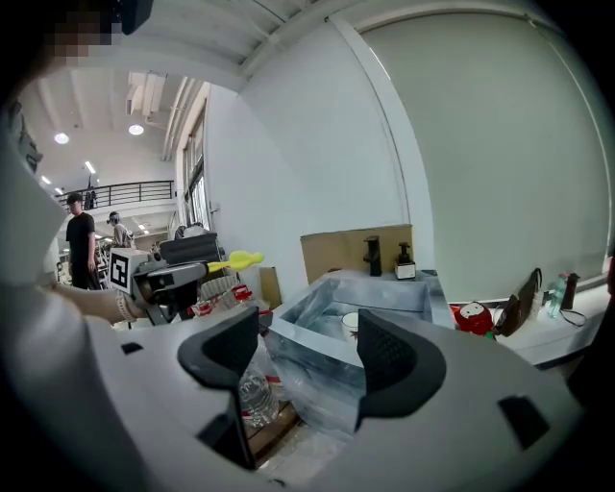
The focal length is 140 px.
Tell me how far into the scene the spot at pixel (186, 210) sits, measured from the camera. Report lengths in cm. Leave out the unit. 419.9
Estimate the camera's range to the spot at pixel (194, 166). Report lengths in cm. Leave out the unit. 290.2
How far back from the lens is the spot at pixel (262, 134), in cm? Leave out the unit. 100.2
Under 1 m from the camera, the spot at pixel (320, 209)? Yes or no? yes
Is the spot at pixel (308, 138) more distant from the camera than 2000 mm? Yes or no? no
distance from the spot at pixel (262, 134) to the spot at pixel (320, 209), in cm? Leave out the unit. 84.6
